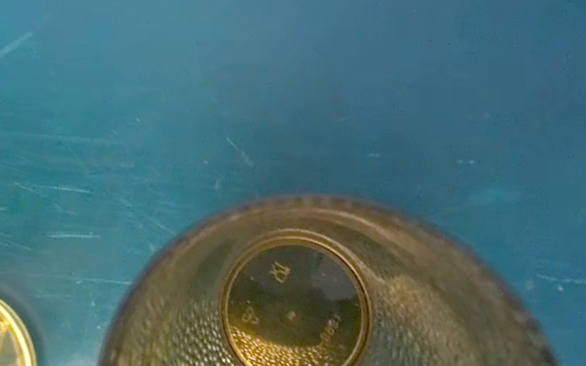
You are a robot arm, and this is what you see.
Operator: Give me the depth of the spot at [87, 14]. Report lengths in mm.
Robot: 183 mm.
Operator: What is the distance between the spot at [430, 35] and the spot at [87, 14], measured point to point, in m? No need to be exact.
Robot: 0.12 m.
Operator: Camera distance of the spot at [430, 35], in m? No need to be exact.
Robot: 0.19 m.
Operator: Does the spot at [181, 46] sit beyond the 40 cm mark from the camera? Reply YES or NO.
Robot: NO.
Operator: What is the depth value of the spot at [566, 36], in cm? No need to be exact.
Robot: 19 cm.
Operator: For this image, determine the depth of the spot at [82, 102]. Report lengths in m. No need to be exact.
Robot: 0.18 m.
